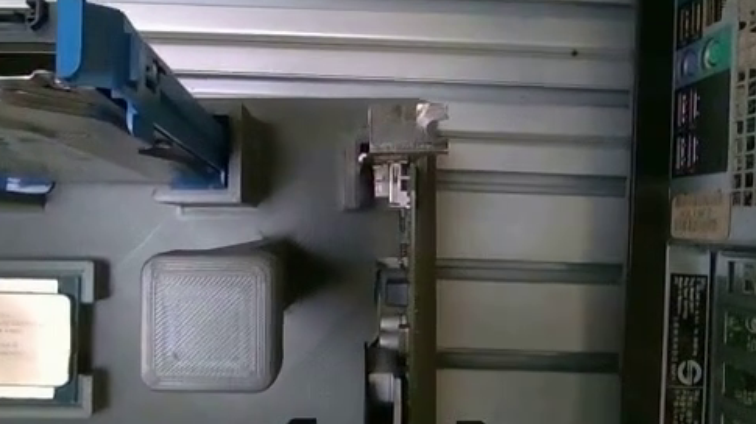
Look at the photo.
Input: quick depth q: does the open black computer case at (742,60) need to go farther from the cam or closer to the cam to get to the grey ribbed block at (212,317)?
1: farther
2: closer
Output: 2
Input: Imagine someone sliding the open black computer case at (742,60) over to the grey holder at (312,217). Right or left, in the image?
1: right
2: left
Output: 2
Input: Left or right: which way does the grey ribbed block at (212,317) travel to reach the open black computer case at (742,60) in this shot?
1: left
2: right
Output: 2
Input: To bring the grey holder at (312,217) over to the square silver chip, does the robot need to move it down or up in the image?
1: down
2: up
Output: 1
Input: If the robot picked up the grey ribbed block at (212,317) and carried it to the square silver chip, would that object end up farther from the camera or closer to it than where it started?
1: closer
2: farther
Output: 2
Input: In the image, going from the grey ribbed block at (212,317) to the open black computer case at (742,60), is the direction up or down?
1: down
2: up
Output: 2
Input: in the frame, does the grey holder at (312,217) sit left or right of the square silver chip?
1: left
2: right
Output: 2
